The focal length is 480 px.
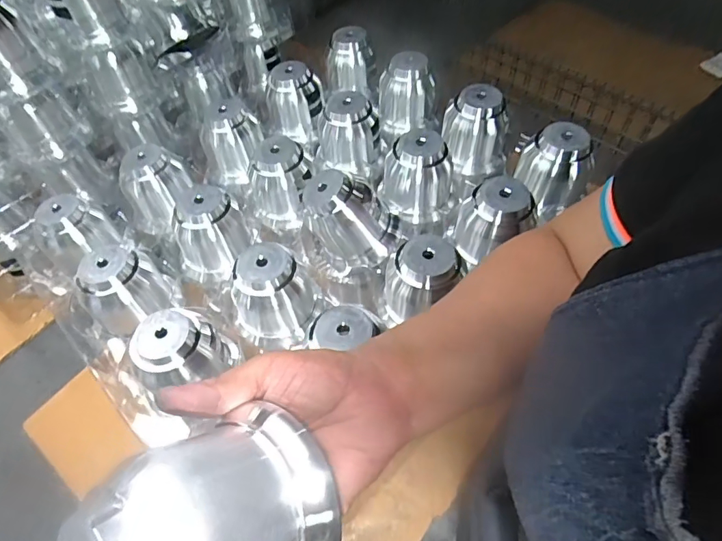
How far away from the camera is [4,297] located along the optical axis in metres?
0.609

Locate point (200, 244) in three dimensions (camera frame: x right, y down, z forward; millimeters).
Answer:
(-167, -27, 488)

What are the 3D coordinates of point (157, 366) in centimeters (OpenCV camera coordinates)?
(-16.6, 7.8, 38.1)

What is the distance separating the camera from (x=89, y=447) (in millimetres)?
512

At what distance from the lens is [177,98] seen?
2.149 feet

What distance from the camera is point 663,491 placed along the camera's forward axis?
13.3 cm

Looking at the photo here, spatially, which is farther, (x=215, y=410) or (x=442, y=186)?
(x=442, y=186)

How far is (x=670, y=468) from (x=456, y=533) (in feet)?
1.171

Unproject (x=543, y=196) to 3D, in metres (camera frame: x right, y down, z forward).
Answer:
(0.199, -0.081, 0.528)

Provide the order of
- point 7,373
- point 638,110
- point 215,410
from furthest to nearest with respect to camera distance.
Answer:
point 638,110 → point 7,373 → point 215,410

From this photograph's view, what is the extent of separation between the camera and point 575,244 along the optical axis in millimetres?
322

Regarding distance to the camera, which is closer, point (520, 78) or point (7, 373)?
point (7, 373)

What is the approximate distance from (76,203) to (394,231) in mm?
345

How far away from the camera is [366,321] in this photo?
0.385 m

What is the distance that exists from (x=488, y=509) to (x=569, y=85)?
144.8 centimetres

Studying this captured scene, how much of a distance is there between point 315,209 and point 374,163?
0.192 m

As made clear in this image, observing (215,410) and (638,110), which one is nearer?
(215,410)

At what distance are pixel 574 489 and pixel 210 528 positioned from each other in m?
0.130

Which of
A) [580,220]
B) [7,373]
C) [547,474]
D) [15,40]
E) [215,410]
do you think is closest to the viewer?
[547,474]

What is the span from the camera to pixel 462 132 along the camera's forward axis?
0.572 meters

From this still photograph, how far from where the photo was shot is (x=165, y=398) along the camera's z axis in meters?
0.215

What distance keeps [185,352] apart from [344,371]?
215 mm

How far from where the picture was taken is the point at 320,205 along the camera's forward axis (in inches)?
18.17
